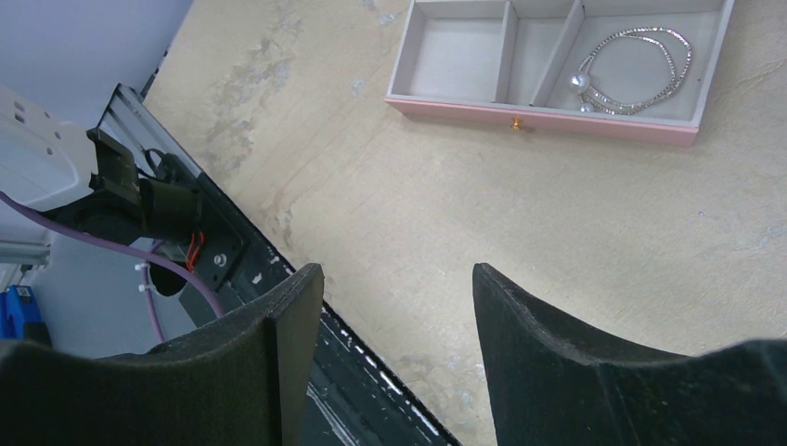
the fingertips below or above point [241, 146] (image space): Below.
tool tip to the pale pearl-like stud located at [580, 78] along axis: 6.9 inches.
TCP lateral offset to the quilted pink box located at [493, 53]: 3.0 inches right.
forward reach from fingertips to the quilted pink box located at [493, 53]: 9.1 inches.
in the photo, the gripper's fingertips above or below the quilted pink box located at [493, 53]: Below.
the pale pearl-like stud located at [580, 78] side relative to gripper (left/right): Right.
